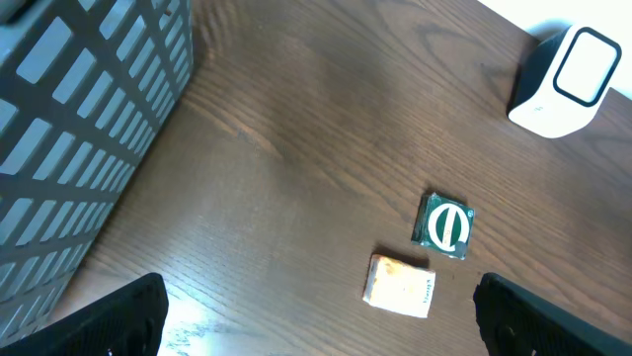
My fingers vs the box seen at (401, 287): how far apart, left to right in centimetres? right by 9.1
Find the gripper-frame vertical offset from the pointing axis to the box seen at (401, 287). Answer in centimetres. down by 18.9
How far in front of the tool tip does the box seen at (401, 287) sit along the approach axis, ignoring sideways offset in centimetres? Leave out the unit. 19.2
